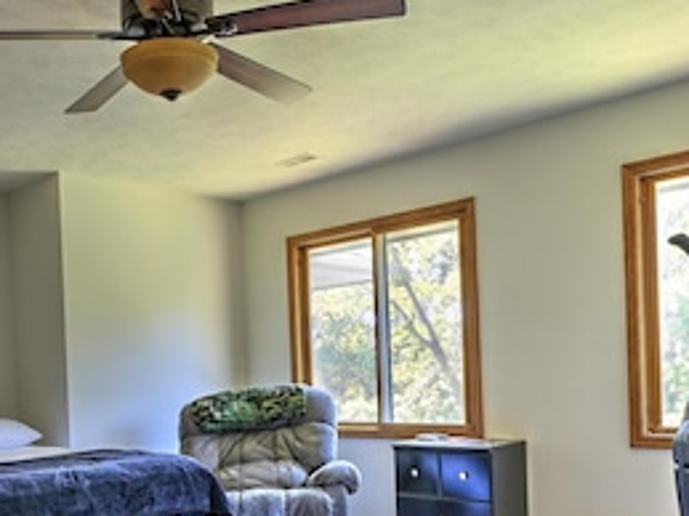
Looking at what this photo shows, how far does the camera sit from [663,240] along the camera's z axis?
4620mm

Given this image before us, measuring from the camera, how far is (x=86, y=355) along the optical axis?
17.3 ft

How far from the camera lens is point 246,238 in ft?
21.5

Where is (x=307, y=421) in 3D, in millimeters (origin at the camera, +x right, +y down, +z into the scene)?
(-255, 1077, 5239)

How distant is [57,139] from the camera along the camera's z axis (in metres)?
4.60

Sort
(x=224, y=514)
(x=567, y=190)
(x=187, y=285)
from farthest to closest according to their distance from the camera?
(x=187, y=285) → (x=567, y=190) → (x=224, y=514)

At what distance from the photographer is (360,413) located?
585 cm

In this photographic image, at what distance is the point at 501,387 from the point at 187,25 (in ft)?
10.5

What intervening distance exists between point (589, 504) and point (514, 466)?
0.44 metres

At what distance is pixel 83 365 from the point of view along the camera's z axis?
524cm

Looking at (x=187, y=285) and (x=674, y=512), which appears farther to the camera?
(x=187, y=285)

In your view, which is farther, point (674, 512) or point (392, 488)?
point (392, 488)

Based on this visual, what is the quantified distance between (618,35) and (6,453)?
12.5 feet

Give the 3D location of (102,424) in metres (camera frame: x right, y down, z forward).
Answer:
(-1.65, 1.13, 5.30)

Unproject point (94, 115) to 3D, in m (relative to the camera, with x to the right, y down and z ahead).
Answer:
(-1.30, -0.71, 4.22)

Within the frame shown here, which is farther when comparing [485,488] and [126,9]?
[485,488]

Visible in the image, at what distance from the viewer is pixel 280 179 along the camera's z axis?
5.98 metres

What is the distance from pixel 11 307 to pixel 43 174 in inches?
41.0

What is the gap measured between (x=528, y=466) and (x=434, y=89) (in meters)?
2.22

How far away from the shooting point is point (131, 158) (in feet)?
16.8

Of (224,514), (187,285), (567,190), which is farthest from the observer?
(187,285)

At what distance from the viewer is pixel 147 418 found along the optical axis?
5.61 m

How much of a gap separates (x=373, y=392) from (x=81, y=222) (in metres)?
2.34
